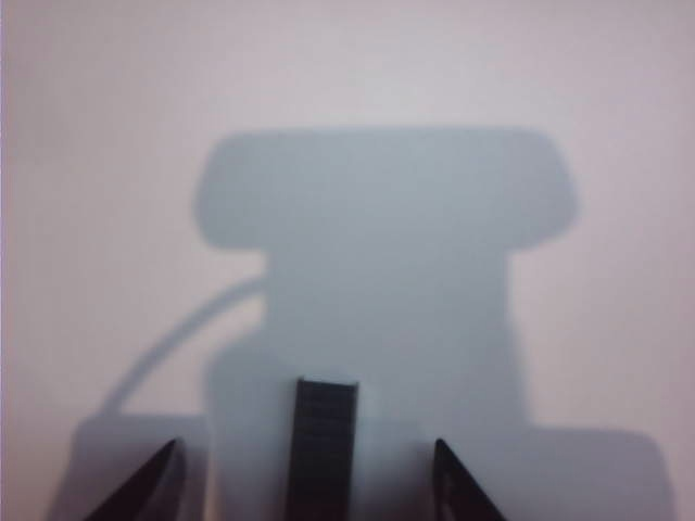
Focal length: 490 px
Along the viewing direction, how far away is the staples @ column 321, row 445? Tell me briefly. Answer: Around 98 mm.
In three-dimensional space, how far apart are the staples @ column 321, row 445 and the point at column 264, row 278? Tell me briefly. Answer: approx 37 mm
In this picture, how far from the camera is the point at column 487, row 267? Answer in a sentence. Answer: That's 104 mm.
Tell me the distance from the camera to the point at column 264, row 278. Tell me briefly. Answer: Estimated at 107 mm.
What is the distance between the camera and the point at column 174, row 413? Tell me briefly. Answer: Roughly 107 mm.
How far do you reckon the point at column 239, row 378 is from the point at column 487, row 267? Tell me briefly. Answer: Around 58 mm, point to point.
